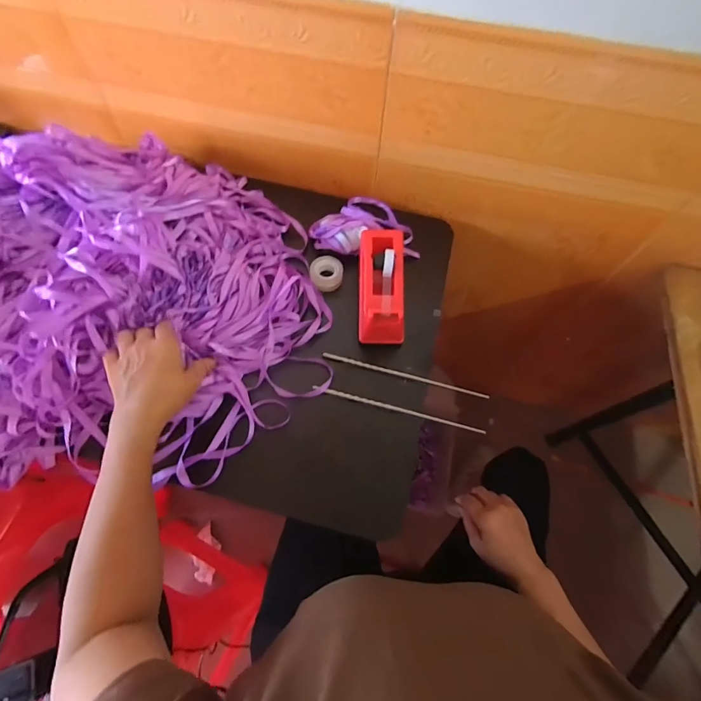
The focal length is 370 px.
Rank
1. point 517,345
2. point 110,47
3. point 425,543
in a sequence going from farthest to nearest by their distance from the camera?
1. point 517,345
2. point 425,543
3. point 110,47

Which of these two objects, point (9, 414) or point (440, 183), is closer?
point (9, 414)

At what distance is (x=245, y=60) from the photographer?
0.502 m

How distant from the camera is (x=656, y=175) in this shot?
510 millimetres

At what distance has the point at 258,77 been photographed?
1.703 ft

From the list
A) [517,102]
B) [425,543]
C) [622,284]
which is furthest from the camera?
[425,543]

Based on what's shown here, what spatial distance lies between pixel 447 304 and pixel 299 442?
578 millimetres

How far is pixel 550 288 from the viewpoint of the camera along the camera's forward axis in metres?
0.737

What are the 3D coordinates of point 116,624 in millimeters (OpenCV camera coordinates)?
(-213, 249, 337)

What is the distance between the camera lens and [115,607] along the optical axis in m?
0.337

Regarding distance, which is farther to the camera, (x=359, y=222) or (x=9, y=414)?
(x=359, y=222)

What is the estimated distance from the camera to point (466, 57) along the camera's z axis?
0.440m

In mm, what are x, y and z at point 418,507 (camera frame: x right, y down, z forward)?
(201, 468, 1101)

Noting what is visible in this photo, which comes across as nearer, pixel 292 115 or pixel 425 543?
pixel 292 115

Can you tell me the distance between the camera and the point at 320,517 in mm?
432

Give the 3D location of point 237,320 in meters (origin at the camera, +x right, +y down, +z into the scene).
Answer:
(-0.148, -0.039, 0.484)

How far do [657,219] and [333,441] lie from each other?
0.617 metres

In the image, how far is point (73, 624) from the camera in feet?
1.052

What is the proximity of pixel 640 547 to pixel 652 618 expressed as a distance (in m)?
0.214

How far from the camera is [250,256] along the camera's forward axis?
0.546 metres

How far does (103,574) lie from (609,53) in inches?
28.81

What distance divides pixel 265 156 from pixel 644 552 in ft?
5.014

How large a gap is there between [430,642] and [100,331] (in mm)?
465
